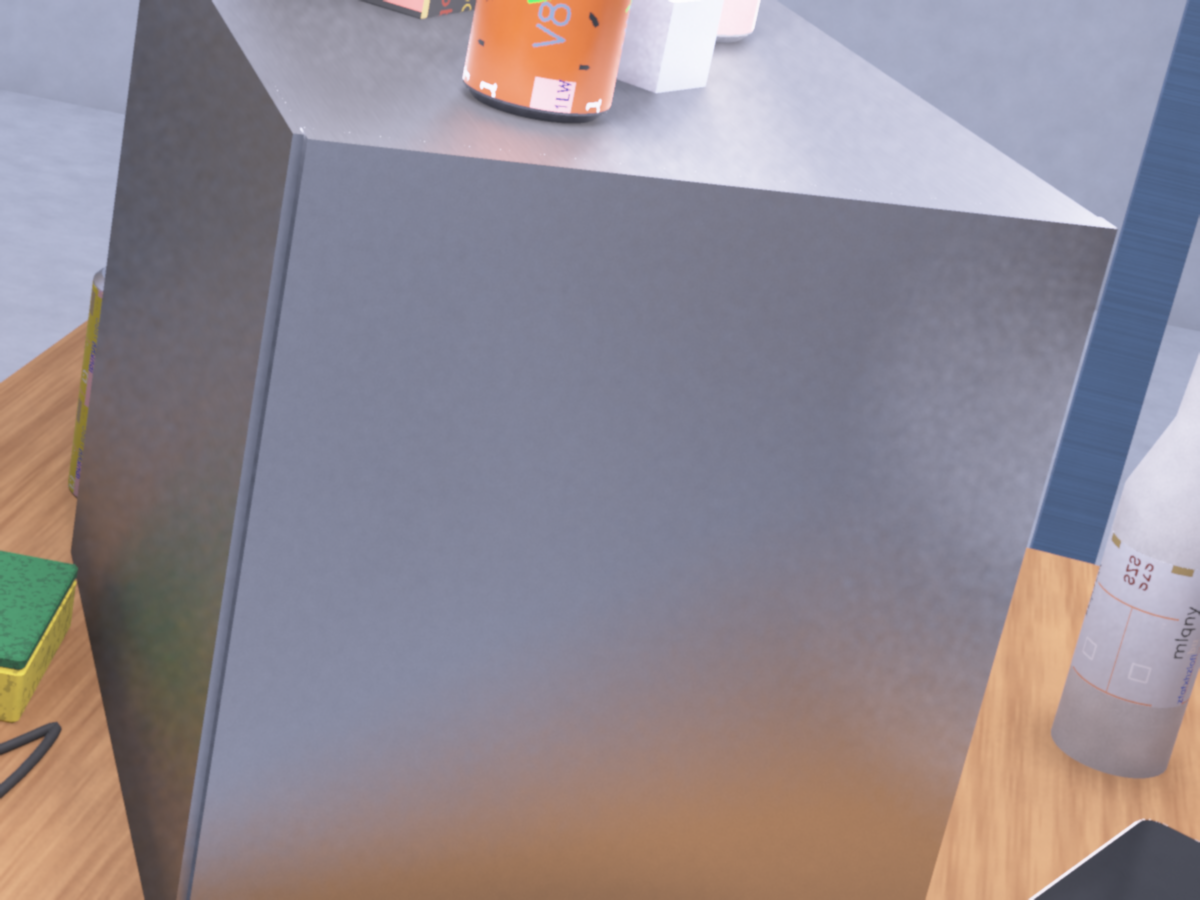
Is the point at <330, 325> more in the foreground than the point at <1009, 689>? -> Yes
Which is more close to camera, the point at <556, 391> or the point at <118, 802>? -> The point at <556, 391>
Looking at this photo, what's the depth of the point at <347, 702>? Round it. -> 0.82 m
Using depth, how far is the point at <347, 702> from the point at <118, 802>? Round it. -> 0.19 m
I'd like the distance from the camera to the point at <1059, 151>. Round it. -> 4.39 m
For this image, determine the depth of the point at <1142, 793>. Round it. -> 1.15 m
